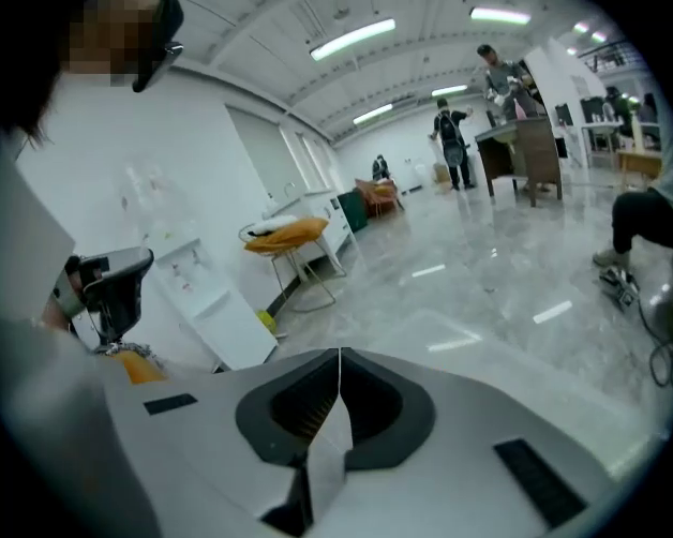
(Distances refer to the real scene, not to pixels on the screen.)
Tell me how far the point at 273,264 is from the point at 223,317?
71.5 centimetres

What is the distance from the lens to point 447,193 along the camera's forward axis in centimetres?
257.4

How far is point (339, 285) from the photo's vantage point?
1285 mm

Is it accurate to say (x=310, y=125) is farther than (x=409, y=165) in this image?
No

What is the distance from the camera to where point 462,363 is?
390mm

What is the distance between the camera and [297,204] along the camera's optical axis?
4.436ft

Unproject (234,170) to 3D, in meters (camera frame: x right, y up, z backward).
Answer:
(-0.960, 0.914, -1.250)

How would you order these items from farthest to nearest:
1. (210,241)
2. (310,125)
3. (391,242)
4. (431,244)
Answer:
1. (310,125)
2. (391,242)
3. (431,244)
4. (210,241)

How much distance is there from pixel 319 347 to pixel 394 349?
373 millimetres

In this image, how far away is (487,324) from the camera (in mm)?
444

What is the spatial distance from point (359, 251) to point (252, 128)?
241.1cm

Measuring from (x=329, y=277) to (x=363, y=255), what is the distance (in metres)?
0.417

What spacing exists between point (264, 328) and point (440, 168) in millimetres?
5701

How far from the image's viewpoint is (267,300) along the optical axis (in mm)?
1277

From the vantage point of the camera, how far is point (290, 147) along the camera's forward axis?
107.18 inches

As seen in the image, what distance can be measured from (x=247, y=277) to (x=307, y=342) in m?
0.702

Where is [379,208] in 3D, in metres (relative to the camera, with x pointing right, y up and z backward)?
(0.879, 1.235, -3.140)

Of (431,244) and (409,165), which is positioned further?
(409,165)

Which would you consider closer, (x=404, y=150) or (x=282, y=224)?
(x=282, y=224)

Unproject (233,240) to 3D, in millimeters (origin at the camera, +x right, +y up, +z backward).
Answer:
(-792, 217, -1125)

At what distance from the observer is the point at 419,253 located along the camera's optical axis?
114.7cm

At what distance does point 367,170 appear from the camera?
445.9 cm

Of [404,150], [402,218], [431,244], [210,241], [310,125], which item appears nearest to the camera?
[210,241]
